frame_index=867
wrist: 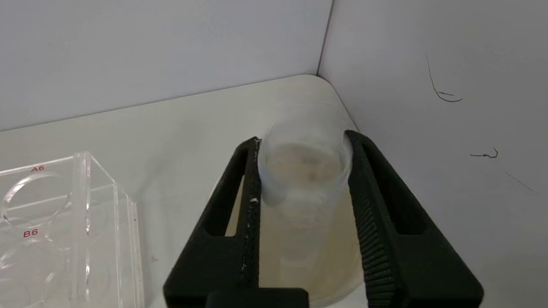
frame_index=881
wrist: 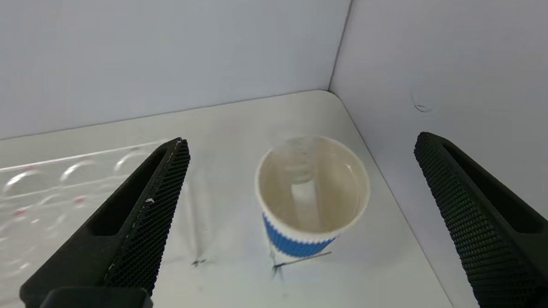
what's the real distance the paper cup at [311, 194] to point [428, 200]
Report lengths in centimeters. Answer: 11.2 centimetres
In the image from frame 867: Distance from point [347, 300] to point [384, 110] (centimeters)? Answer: 13.7 centimetres
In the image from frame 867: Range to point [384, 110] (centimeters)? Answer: 22.2 centimetres
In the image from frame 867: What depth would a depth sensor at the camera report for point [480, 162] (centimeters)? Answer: 15.2 centimetres
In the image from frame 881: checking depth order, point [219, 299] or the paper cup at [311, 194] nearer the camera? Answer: The paper cup at [311, 194]
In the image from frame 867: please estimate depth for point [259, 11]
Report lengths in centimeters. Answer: 24.2 centimetres
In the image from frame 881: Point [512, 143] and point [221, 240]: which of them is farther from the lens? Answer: Point [221, 240]
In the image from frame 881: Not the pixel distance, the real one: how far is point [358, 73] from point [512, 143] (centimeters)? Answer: 17.4 centimetres
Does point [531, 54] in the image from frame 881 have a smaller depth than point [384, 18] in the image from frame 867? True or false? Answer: True
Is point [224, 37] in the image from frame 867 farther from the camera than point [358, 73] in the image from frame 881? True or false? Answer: False
